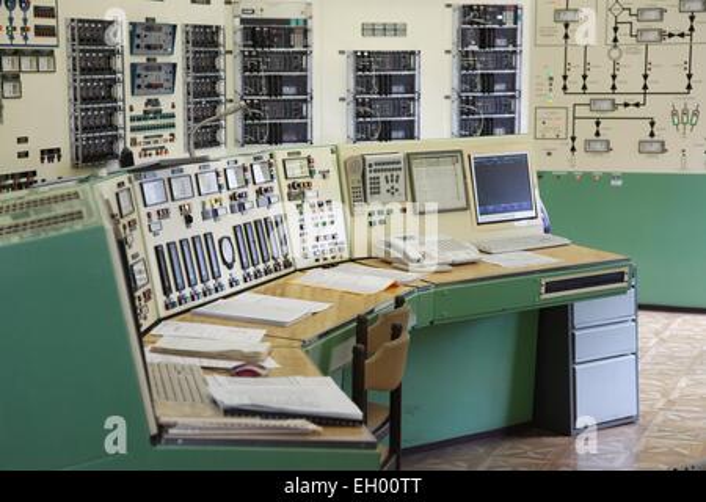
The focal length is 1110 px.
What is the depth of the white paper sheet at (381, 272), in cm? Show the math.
Edge pixels: (338, 265), (418, 280)
Real size ≈ 31.8 cm
Size in pixels = √((418 − 338)² + (280 − 265)²) = 81 px
Distance = focal length × real size / size in pixels = 1110 × 31.8 / 81 = 435.8 cm
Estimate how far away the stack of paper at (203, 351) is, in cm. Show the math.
Edge pixels: (152, 345), (269, 354)
Real size ≈ 32.2 cm
Size in pixels = √((269 − 152)² + (354 − 345)²) = 117 px
Distance = focal length × real size / size in pixels = 1110 × 32.2 / 117 = 305.5 cm
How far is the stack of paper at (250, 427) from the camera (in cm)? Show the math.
Edge pixels: (164, 427), (322, 428)
Real size ≈ 32.8 cm
Size in pixels = √((322 − 164)² + (428 − 427)²) = 158 px
Distance = focal length × real size / size in pixels = 1110 × 32.8 / 158 = 230.4 cm
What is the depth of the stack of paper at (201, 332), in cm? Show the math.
Edge pixels: (154, 328), (265, 334)
Real size ≈ 32.9 cm
Size in pixels = √((265 − 154)² + (334 − 328)²) = 111 px
Distance = focal length × real size / size in pixels = 1110 × 32.9 / 111 = 329.0 cm
